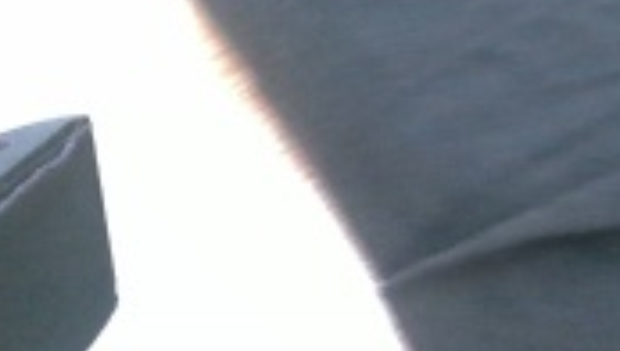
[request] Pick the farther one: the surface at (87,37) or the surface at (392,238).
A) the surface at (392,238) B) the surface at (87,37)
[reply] B) the surface at (87,37)
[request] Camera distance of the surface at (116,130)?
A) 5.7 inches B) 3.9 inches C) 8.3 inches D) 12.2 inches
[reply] C) 8.3 inches
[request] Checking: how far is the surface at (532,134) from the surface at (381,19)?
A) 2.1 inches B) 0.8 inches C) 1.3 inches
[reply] A) 2.1 inches
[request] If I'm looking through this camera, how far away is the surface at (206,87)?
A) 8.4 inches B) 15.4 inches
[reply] A) 8.4 inches
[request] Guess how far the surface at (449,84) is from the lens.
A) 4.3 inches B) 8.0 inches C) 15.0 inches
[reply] B) 8.0 inches
